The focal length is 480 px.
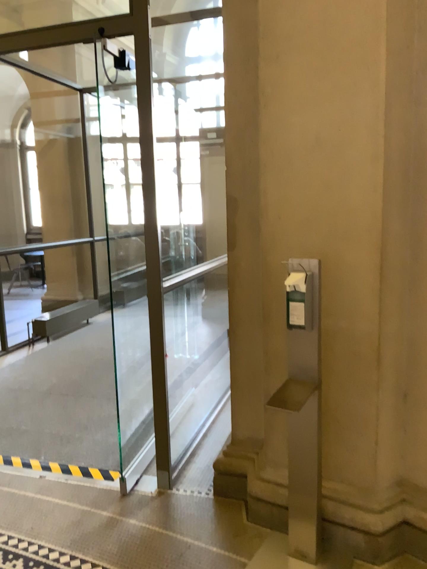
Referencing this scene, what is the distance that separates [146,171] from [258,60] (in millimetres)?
742

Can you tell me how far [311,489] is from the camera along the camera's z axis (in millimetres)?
2051

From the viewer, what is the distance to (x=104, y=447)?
10.4ft

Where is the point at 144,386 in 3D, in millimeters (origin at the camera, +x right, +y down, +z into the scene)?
(-610, 908, 4168)

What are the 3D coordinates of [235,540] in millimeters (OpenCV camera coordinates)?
(101, 1223, 2266)

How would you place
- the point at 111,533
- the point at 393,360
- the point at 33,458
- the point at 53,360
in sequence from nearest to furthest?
the point at 393,360 < the point at 111,533 < the point at 33,458 < the point at 53,360

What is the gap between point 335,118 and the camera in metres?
1.97

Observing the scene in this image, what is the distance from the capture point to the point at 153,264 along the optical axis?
2.53 metres

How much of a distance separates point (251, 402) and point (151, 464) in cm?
83

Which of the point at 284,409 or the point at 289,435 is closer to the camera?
the point at 284,409

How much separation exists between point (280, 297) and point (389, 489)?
1.01 metres

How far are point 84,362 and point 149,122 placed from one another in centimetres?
309

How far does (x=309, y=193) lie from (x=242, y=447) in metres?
1.43

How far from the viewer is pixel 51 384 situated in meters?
4.31

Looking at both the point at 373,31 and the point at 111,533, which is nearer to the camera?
the point at 373,31

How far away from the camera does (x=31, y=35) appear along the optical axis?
2.51 m

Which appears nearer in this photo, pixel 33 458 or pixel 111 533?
pixel 111 533

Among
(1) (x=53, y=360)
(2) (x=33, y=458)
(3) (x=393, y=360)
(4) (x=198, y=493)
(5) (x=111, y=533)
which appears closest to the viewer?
(3) (x=393, y=360)

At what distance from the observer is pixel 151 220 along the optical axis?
250 centimetres

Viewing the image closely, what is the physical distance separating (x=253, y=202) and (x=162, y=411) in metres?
1.23

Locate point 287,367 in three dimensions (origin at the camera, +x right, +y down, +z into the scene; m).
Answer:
(0.31, 0.36, 2.04)

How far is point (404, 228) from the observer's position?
202 cm

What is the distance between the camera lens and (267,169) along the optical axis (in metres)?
2.16
